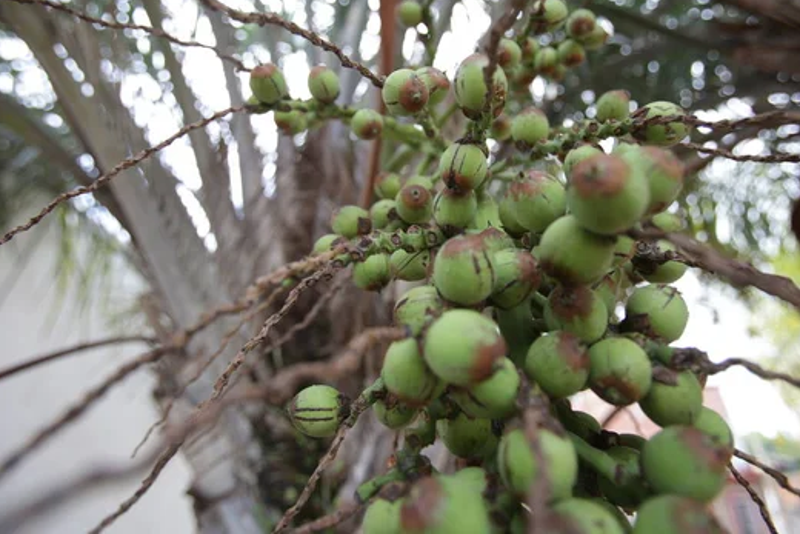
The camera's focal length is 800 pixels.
**If I'm looking through this camera, how far away is the green fruit at (463, 347)? Reply in plain English.**
From the lens, the green fruit at (463, 347) is about 0.247 m away.

**How far off is pixel (493, 396) from whoever took this picture? Reply in plain English.**
Pixel (493, 396) lies at roughly 0.254 m from the camera.

**What is the true 3D distance from pixel (671, 403) to the green fruit at (463, 347)? Reply in plain English.**
In the real scene, pixel (671, 403) and the green fruit at (463, 347) are separated by 0.077 m, point to point.

**What depth does the camera see pixel (671, 403) at? Reply in plain English.**
From the lens, pixel (671, 403) is about 0.267 m away.

**Report the depth value at pixel (586, 199). Reply in plain English.**
Measured from the camera, pixel (586, 199) is 0.242 m away.

**At what distance from the camera does pixel (408, 382) appear? Reply in plain English.**
The estimated depth of pixel (408, 382) from the camera is 0.266 m.

